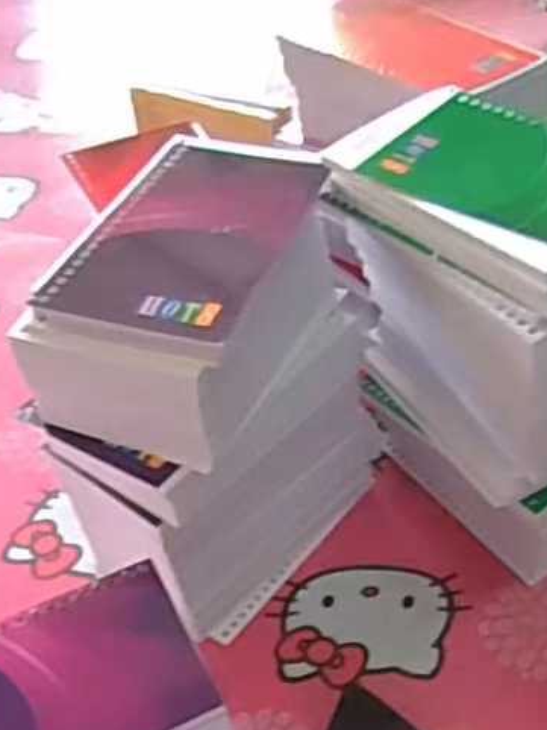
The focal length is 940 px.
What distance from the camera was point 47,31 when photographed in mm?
1088

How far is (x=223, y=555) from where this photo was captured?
442 mm

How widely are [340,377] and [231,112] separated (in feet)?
1.05

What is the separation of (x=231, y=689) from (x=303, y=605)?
2.27 inches

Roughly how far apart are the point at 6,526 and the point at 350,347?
21.9cm

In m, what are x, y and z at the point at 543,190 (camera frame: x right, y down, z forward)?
(0.109, -0.070, 0.383)

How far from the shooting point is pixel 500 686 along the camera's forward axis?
0.41 metres

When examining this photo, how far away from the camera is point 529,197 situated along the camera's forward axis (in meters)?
0.38

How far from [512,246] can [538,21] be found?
0.72m

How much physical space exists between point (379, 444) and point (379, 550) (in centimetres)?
7.9

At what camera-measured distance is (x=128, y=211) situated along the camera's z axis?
423mm

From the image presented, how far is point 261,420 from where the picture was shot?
0.42 m

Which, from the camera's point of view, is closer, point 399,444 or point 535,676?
point 535,676

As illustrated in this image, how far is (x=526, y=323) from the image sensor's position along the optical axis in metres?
0.35

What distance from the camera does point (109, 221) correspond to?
1.362 feet

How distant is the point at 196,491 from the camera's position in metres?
0.40

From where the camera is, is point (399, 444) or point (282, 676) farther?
point (399, 444)

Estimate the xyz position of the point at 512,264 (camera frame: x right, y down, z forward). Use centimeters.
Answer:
(9.0, -3.8, 35.2)

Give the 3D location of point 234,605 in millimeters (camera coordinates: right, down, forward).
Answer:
(-20, 120, 464)

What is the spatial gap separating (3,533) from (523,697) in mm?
290
